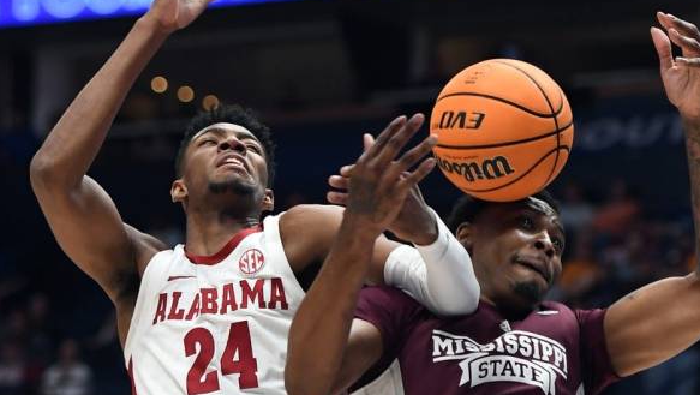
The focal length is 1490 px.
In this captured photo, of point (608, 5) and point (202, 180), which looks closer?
point (202, 180)

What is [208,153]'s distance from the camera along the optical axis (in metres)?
5.20

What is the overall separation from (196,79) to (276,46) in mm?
1417

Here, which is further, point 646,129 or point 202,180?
point 646,129

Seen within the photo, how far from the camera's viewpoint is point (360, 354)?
4.42 meters

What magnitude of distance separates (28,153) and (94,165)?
952 millimetres

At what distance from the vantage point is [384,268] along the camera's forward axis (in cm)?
466

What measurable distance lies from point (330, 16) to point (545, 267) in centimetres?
1510

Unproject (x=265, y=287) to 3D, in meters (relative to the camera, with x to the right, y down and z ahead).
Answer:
(-0.28, 0.30, 4.91)

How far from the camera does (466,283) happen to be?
443 centimetres

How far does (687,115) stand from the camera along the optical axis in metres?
4.62

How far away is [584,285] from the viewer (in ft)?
41.6

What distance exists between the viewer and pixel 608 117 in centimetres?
1689

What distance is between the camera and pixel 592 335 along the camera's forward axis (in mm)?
4849

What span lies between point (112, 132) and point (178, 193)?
1519 centimetres

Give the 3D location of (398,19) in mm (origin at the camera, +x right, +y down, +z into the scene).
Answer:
(622, -2300, 19317)

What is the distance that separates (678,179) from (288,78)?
704 cm

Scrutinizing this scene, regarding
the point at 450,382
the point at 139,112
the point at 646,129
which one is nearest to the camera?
the point at 450,382

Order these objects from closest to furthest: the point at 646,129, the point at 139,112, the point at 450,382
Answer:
the point at 450,382
the point at 646,129
the point at 139,112

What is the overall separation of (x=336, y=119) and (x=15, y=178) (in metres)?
4.28

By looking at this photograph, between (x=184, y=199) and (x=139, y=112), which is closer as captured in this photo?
(x=184, y=199)

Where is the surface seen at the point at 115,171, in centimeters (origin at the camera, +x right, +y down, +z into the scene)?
(-297, -33, 1892)

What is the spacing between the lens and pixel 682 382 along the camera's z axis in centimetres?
1171
